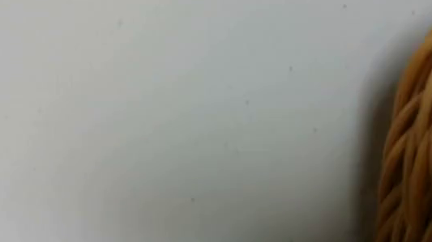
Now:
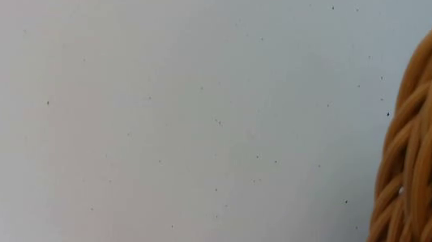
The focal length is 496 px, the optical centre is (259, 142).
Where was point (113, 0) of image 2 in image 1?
out of view
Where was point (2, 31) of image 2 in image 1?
out of view
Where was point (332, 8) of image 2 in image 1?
out of view
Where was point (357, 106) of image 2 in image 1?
out of view
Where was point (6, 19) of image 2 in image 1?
out of view
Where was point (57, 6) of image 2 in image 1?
out of view
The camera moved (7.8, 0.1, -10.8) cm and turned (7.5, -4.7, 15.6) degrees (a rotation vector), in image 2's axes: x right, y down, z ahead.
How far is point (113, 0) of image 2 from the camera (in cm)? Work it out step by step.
Match in image 1: out of view, so can't triangulate
Depth ≈ 23.4 cm
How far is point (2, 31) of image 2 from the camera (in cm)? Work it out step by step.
Match in image 1: out of view, so can't triangulate
Depth ≈ 20.4 cm
